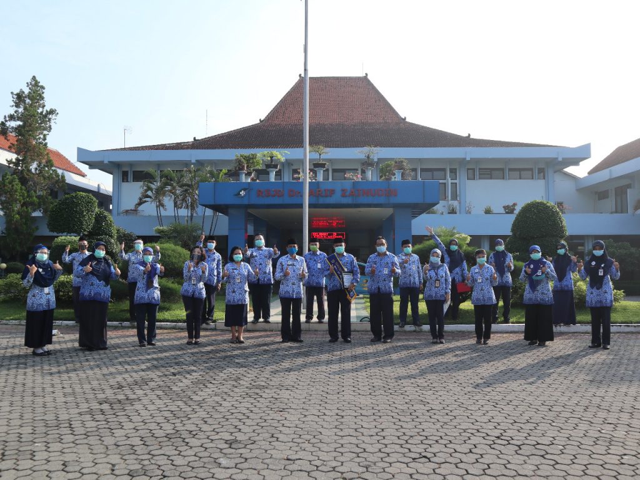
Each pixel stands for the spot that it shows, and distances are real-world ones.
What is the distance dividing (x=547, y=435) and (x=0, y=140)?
4024 centimetres

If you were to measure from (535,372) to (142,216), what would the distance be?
96.0 ft

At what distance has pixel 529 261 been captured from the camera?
10.1 metres

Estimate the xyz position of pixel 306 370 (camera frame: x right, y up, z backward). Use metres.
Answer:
(-0.19, -1.81, -7.47)

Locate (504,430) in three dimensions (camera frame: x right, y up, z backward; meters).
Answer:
(1.65, -1.70, -4.82)

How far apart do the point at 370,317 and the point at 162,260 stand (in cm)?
845

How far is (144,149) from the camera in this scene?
114 feet

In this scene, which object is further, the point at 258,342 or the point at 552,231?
the point at 552,231

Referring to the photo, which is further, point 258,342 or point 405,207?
point 405,207

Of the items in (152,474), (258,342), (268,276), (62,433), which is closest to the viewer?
(152,474)

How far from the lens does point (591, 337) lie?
409 inches

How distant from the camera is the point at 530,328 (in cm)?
998

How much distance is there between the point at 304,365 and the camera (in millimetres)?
7793

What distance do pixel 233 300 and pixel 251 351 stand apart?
1.19 m

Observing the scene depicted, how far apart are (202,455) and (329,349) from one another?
5.42 m

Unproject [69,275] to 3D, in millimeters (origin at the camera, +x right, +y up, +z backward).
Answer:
(-7772, -1096, -16734)

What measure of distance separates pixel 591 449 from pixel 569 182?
39.3 metres

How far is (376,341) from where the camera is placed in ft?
33.9

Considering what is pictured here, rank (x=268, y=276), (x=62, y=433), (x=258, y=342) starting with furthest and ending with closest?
(x=268, y=276) > (x=258, y=342) > (x=62, y=433)

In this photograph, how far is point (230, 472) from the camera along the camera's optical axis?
382 centimetres

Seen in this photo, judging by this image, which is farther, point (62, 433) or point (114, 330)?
point (114, 330)

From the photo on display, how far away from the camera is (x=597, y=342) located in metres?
9.66

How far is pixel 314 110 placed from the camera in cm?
3891
